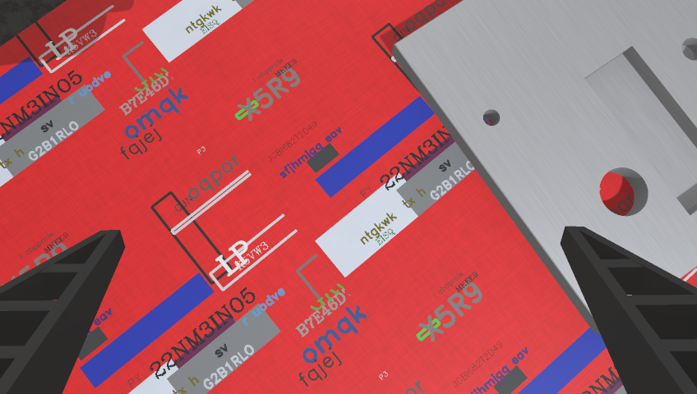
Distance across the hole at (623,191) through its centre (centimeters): 2.8
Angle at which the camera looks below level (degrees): 81
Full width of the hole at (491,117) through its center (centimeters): 1.0
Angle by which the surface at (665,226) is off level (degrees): 0
